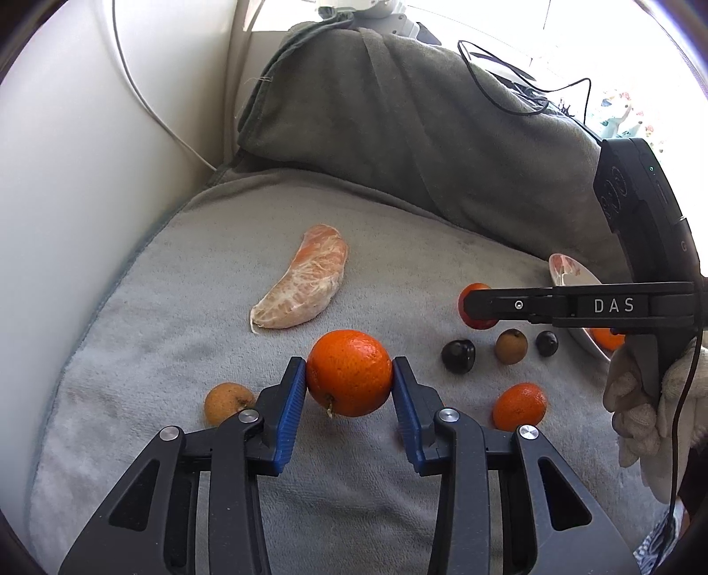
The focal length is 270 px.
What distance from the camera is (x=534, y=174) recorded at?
23.5cm

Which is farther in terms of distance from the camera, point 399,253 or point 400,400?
point 399,253

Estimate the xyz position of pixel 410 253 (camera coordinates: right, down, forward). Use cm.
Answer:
(5.8, -3.8, 25.0)

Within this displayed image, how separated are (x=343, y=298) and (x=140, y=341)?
0.144 metres

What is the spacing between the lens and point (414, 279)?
22.6 cm

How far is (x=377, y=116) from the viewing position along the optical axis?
241 mm

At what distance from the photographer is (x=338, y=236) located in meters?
0.213

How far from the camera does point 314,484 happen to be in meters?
0.104

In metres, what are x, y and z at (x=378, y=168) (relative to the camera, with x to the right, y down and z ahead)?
(0.034, -0.144, 0.287)

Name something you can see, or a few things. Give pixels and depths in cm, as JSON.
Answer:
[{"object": "small brown fruit", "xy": [224, 403], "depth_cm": 10.6}, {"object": "grey plush cushion", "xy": [186, 336], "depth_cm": 14.5}, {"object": "small mandarin", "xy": [520, 406], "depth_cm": 12.8}, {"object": "dark cherry", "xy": [458, 356], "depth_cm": 16.4}, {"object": "darker grey blanket", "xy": [398, 133], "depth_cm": 24.7}, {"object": "brown round fruit", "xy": [511, 346], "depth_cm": 17.0}]

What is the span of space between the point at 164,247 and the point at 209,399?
150mm

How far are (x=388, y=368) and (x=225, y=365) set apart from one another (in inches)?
3.61

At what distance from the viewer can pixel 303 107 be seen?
236 millimetres

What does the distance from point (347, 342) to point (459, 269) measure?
0.180 metres

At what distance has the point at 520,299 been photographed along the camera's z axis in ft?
0.434

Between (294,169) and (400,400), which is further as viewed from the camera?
(294,169)

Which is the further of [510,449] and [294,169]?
[294,169]

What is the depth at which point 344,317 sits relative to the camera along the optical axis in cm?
18.4
